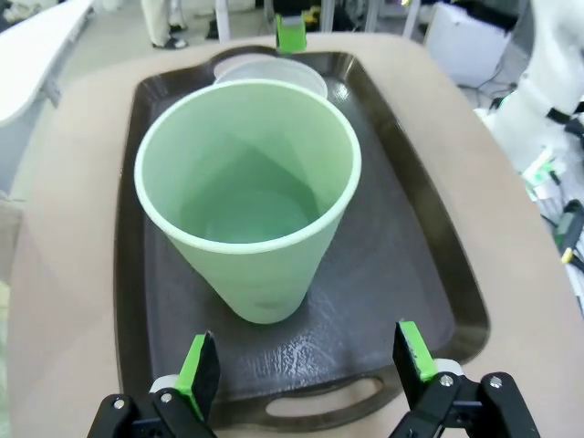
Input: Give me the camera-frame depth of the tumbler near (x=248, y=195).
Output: 210 mm
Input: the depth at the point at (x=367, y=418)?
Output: 215 mm
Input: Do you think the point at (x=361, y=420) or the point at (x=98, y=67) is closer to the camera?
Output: the point at (x=361, y=420)
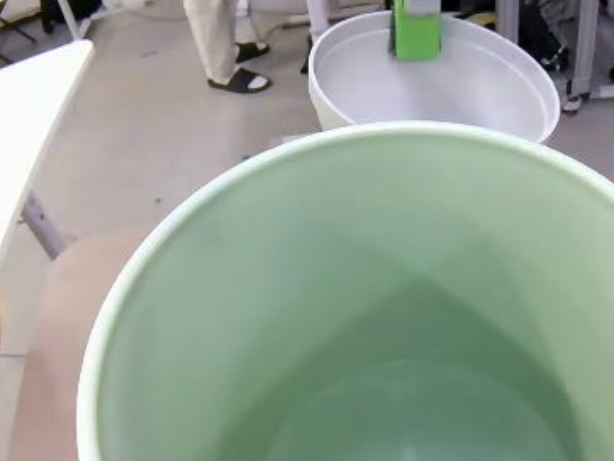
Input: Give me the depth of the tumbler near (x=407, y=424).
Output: 157 mm
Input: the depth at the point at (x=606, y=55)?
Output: 2323 mm
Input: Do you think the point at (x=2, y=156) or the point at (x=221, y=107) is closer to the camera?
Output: the point at (x=2, y=156)
